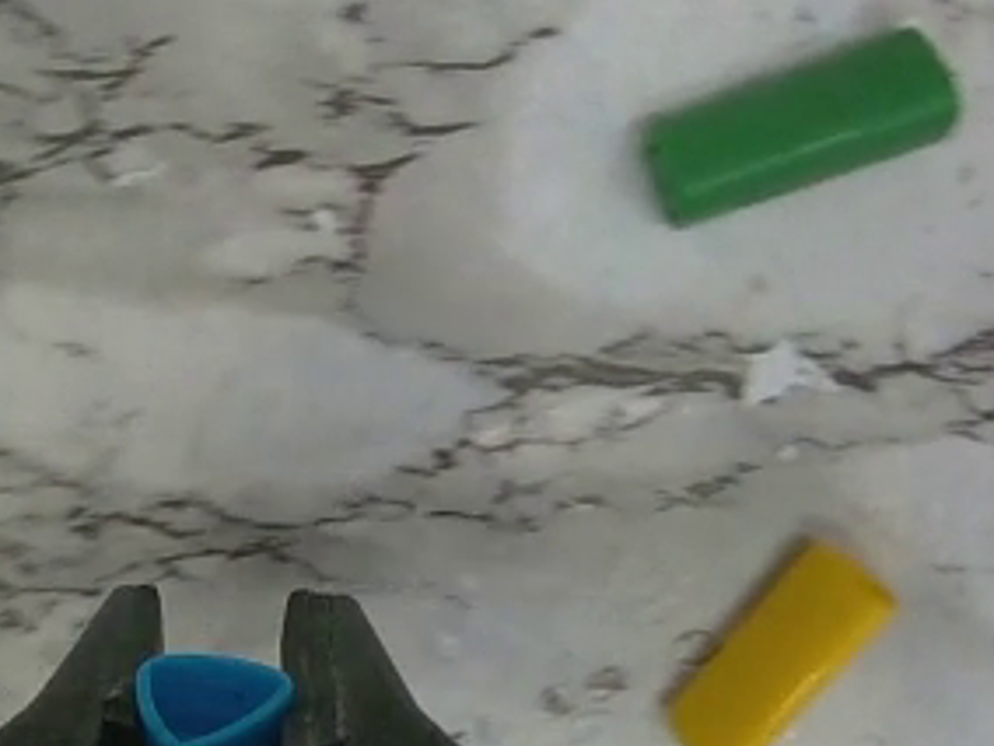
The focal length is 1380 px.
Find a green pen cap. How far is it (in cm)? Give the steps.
Position in the image: (876, 99)
Endpoints: (652, 176), (950, 74)
Apparent size = √((950 − 652)² + (176 − 74)²) = 315 px
Real size ≈ 3.1 cm
Distance from the camera = focal length × real size ÷ apparent size = 1380 × 3.1 ÷ 315 = 13.6 cm
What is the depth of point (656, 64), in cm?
14.9
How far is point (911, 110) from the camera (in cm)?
14.0
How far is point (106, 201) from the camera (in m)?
0.156
